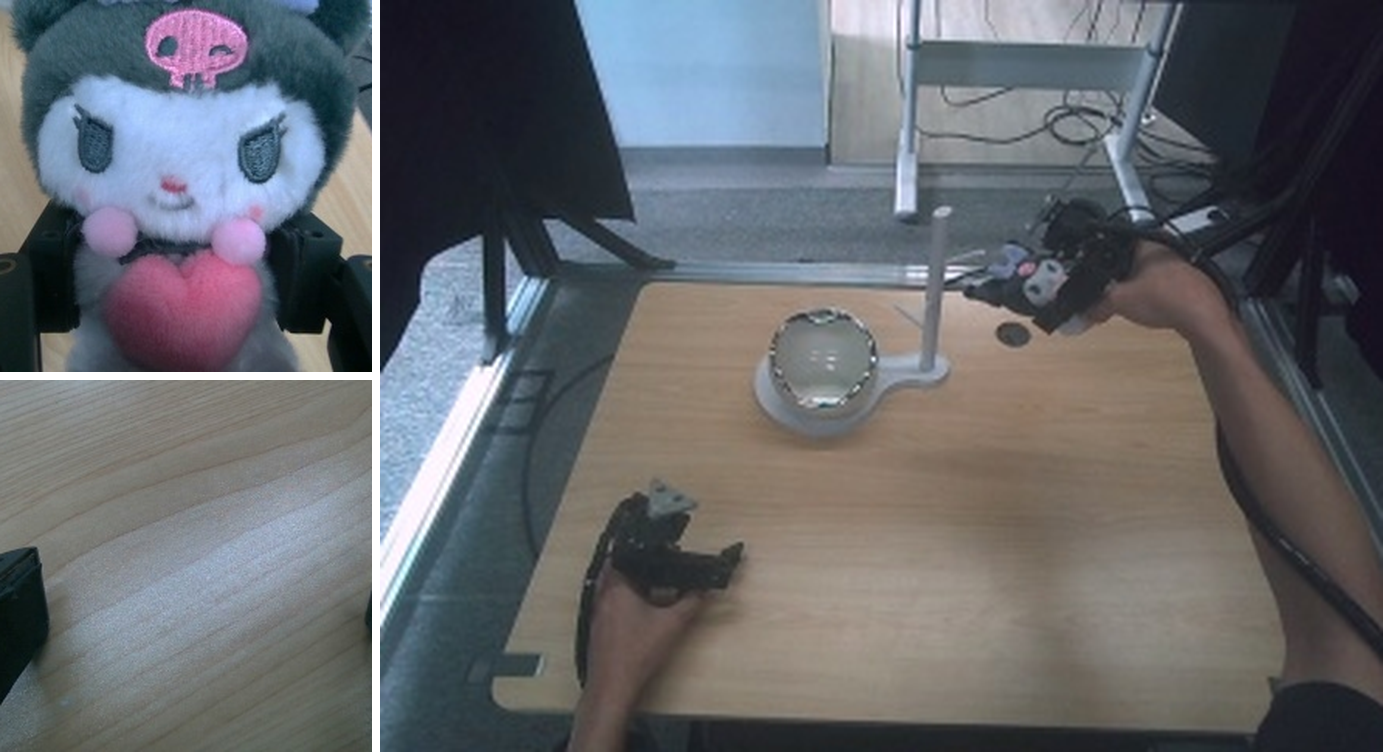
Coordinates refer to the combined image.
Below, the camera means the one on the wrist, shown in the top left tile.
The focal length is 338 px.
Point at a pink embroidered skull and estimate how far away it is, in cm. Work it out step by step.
Position in the image: (194, 42)
Edge pixels: (146, 48), (247, 48)
Size in the image = 247 − 146 = 101 px
True size ≈ 1.9 cm
Depth = focal length × true size / size in the image = 338 × 1.9 / 101 = 6.4 cm
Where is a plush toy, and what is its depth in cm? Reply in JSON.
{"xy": [174, 163], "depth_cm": 6.8}
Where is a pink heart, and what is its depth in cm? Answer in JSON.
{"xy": [183, 308], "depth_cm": 6.6}
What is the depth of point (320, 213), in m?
0.33
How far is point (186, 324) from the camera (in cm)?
6.5
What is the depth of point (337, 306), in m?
0.07
